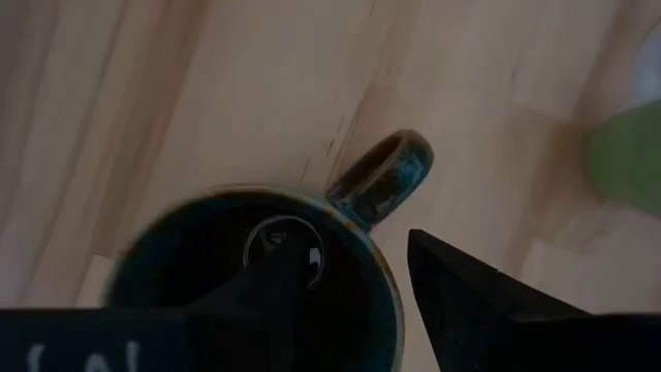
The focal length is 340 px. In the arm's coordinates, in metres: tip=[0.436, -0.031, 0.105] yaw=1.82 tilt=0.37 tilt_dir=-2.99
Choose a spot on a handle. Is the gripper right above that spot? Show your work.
Handle: at (375, 197)
Going straight down, the gripper lands at: (343, 221)
Error right in the image ≈ 0.003 m
Error up in the image ≈ 0.017 m
Image right, in the arm's axes = (cos(yaw), sin(yaw)) = (cos(1.82), sin(1.82)) = (-0.247, 0.969)
Image up, in the arm's axes = (-sin(yaw), cos(yaw)) = (-0.969, -0.247)
Move = error right × image right + error up × image up = 0.003 × (-0.247, 0.969) + 0.017 × (-0.969, -0.247) = (-0.017, -0.001) m
Target = tip + move = (0.436, -0.031) + (-0.017, -0.001) = (0.419, -0.032) m
Length of the move = √((-0.017)² + (-0.001)²) = 0.017 m
Lined up (within 0.02 m)? 0.017 < 0.02, so yes
